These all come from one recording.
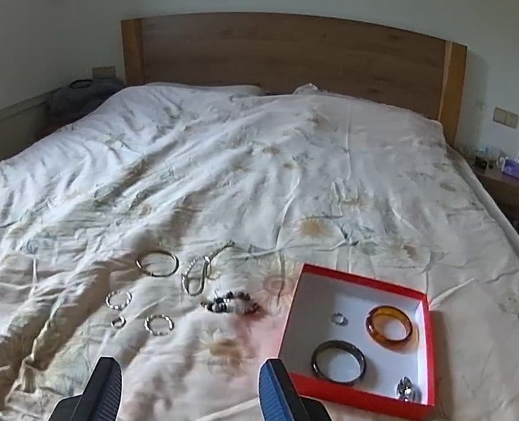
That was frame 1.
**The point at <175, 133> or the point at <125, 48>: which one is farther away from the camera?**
the point at <125, 48>

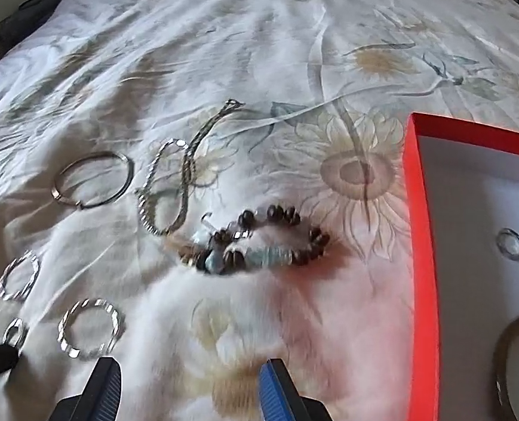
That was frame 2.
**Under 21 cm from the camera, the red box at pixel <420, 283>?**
yes

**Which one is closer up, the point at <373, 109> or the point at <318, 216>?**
the point at <318, 216>

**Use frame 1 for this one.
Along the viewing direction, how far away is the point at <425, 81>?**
approx. 172 cm

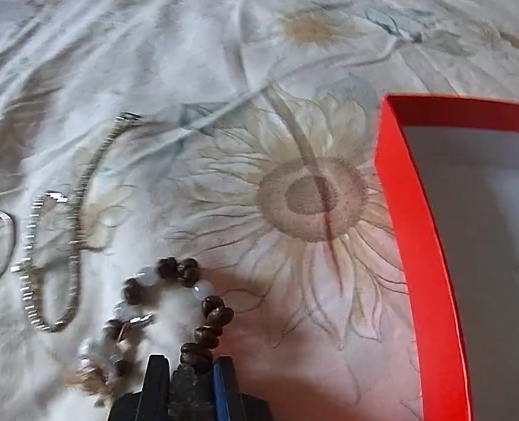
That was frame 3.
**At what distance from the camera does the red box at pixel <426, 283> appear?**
approx. 10 cm

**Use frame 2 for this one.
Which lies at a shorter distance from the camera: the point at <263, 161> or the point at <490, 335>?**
the point at <490, 335>

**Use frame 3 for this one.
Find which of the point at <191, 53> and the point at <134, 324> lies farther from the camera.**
the point at <191, 53>

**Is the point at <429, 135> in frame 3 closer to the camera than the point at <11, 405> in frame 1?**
yes

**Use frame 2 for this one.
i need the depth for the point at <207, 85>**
approx. 37 cm

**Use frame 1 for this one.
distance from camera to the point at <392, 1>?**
approx. 161 cm

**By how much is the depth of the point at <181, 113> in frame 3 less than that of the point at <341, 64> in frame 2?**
14 cm

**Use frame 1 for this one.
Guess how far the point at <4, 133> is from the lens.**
approx. 162 cm

